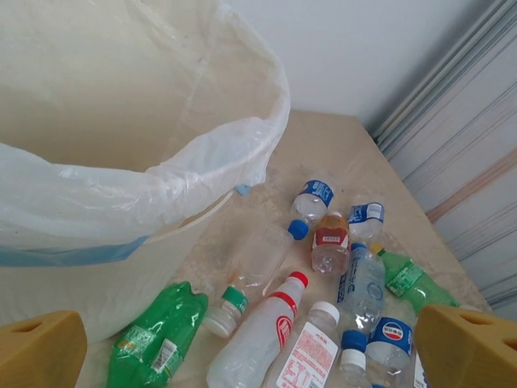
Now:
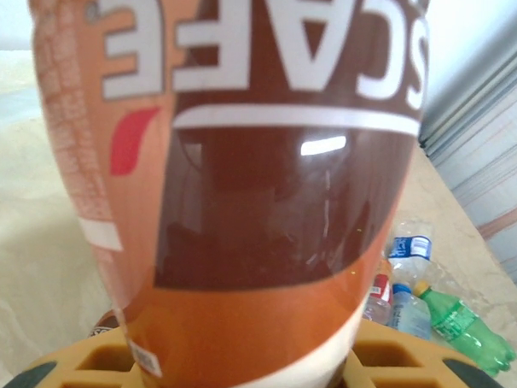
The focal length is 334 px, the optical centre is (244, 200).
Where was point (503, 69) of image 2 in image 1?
[441, 71]
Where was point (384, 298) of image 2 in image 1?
[343, 246]
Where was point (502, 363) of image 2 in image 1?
hidden
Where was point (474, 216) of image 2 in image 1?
[422, 203]
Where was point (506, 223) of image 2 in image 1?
[447, 207]
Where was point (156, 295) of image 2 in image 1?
out of view
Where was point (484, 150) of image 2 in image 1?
[427, 144]
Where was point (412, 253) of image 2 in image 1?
[368, 217]
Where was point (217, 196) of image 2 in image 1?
out of view
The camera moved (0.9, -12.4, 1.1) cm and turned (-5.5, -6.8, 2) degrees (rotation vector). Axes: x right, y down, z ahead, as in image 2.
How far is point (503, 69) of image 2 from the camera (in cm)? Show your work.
Match in image 1: (441, 71)
Lens distortion: small
Without the rotation = (441, 71) rotated by (5.5, 6.8, -2) degrees = (504, 11)
Shift in y = 11 − 69 = -58 px
Pixels from centre = 11 − 200 = -189 px
Depth = (focal length × move down − pixels from centre × move ahead) ÷ shift = (334 × (-12.4) − (-189) × 1.1) ÷ (-58) = (-4141.6 − (-207.9)) ÷ (-58) = -3933.7 ÷ (-58) = 67.8 cm
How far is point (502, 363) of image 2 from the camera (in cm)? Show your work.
Match in image 1: hidden, so can't triangulate
Estimated depth ≈ 47.8 cm
